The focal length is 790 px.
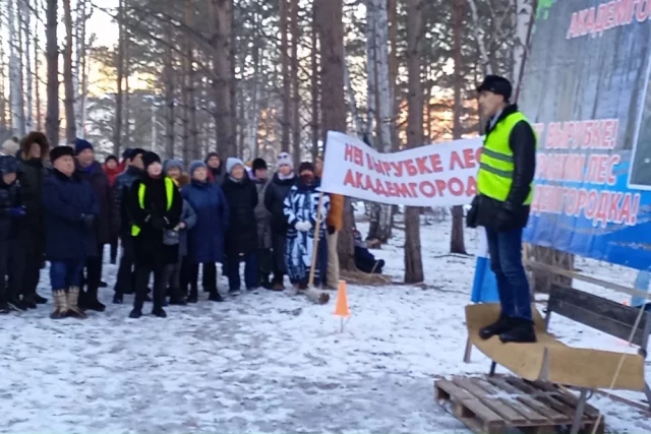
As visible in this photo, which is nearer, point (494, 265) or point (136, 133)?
point (494, 265)

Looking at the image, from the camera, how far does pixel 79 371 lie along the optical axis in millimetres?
7289

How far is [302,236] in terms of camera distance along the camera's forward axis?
36.6ft

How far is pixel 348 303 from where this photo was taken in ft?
34.1

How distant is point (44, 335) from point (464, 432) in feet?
16.3

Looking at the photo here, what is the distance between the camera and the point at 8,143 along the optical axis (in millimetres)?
10680

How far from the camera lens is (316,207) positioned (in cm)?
1114

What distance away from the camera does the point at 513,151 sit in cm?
575

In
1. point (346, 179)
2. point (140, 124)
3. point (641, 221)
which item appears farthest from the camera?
point (140, 124)

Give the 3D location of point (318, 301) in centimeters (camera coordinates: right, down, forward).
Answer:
(-9, 110, 1036)

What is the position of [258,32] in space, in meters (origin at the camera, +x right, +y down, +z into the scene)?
(-2.30, -6.39, 27.42)

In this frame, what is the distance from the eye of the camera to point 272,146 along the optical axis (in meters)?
61.1

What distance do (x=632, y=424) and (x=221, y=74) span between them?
33.4 feet

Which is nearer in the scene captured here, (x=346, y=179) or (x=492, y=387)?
(x=492, y=387)

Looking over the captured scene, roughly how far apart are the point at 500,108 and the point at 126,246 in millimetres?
6385

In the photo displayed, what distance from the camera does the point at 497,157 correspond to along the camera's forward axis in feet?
19.3

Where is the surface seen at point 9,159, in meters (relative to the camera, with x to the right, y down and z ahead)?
(-3.68, -0.68, 9.26)

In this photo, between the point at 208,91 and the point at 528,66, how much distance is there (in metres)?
30.9

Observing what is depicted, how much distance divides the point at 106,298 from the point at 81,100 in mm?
25993

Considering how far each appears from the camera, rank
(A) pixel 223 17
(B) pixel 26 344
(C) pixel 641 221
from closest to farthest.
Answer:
(C) pixel 641 221 < (B) pixel 26 344 < (A) pixel 223 17

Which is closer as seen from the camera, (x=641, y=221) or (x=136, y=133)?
(x=641, y=221)

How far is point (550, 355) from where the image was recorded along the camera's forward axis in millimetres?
5125

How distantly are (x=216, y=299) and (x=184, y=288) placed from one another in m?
0.48
